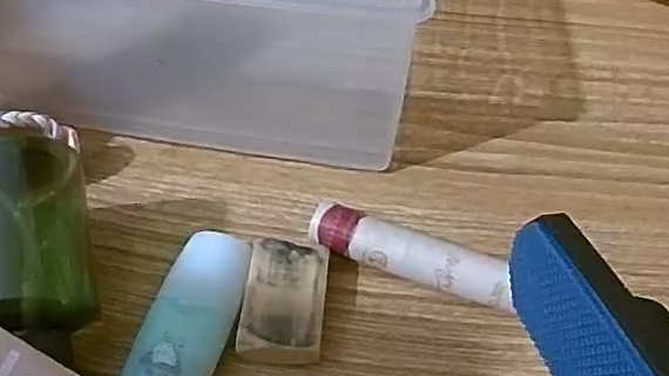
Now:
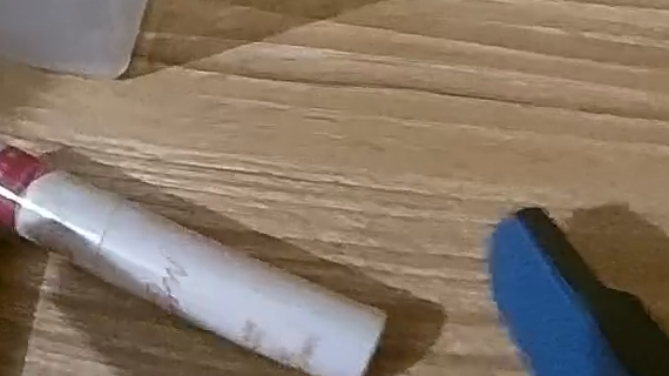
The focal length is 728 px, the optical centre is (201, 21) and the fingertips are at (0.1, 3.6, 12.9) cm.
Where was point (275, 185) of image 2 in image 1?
[487, 227]
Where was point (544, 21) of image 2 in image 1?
[627, 135]
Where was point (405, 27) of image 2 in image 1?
[547, 141]
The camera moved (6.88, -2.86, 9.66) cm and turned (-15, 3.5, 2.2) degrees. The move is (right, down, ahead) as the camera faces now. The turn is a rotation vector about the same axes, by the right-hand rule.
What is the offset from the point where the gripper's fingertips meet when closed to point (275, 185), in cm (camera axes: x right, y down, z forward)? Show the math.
Same point in image 1: (487, 227)
Lens distortion: too large to triangulate
Depth by eye ≈ 14.5 cm
Right of the camera = (x − centre x) × depth / focal length = (275 − 201) × 14.5 / 728 = 1.5 cm
Down from the camera = (y − centre y) × depth / focal length = (185 − 21) × 14.5 / 728 = 3.3 cm
From the fingertips = (right, down, depth) − fingertips = (1.5, 3.3, 14.5) − (0.1, 3.6, 12.9) = (1.4, -0.3, 1.6) cm
Is that point where the fingertips would close? no
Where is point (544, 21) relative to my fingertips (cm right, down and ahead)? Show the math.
Same point in image 1: (627, 135)
Lens distortion: too large to triangulate
Depth by eye ≈ 16.5 cm
Right of the camera ≈ 8.4 cm
Down from the camera ≈ 0.0 cm
From the fingertips = (right, down, depth) − fingertips = (8.4, 0.0, 16.5) − (0.1, 3.6, 12.9) = (8.3, -3.6, 3.6) cm
Is that point where the fingertips would close? no
